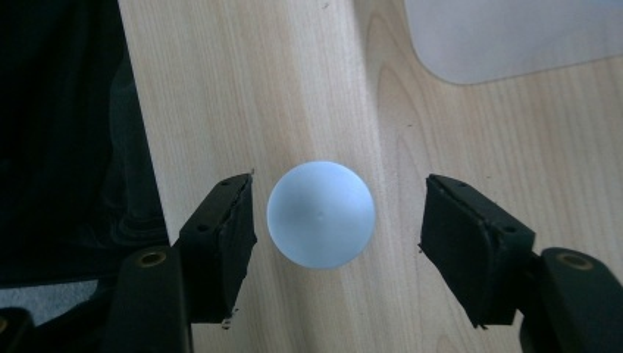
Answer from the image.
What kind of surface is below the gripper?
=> A light wood-grain tabletop
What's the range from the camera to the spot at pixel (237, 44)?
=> 17.2 cm
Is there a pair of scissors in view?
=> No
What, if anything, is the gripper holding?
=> Nothing, its jaws are open
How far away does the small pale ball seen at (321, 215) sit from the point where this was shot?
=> 11.8 cm
